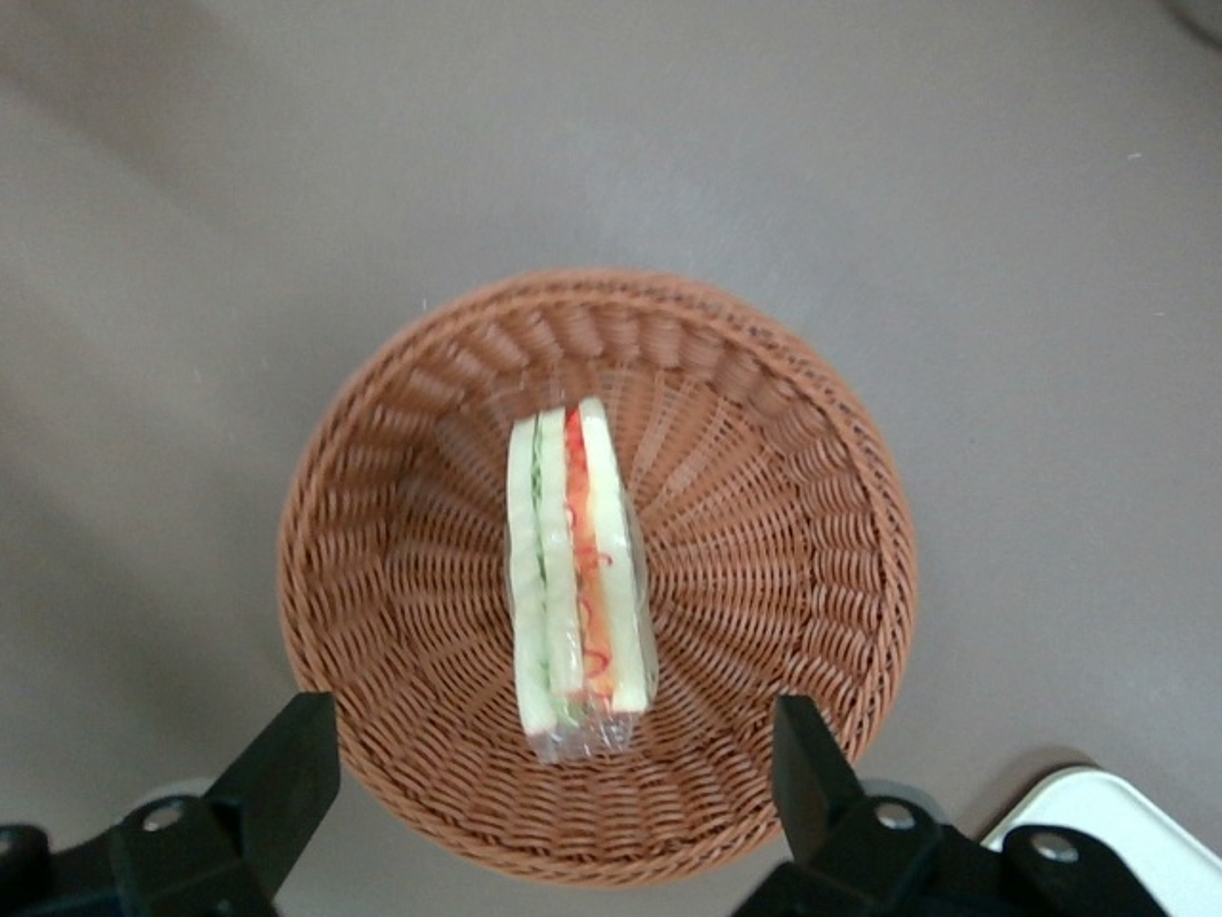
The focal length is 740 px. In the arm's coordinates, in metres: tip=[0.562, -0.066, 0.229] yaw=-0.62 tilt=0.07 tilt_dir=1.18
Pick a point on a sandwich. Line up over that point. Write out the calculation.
Sandwich: pixel (575, 579)
Spot straight below the gripper: (588, 568)
Offset right in the image ≈ -0.005 m
Offset up in the image ≈ -0.003 m
Image right, in the arm's axes = (cos(yaw), sin(yaw)) = (cos(-0.62), sin(-0.62)) = (0.814, -0.581)
Image up, in the arm's axes = (-sin(yaw), cos(yaw)) = (0.581, 0.814)
Move = offset right × image right + offset up × image up = -0.005 × (0.814, -0.581) + (-0.003) × (0.581, 0.814) = (-0.006, 0.000) m
Target = tip + move = (0.562, -0.066) + (-0.006, 0.000) = (0.556, -0.066) m
Length of the move = √((-0.006)² + 0.000²) = 0.006 m
Lined up before the move (within 0.02 m)? 0.006 < 0.02, so yes
